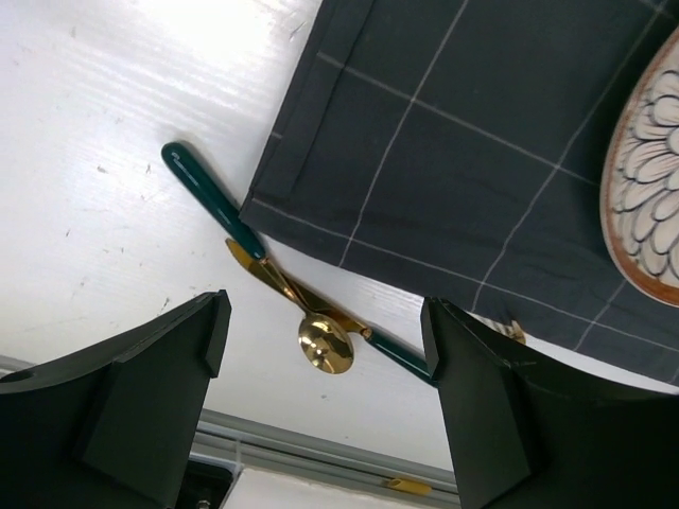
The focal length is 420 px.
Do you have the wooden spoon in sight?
No
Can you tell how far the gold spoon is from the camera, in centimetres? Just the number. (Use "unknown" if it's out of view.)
27.7
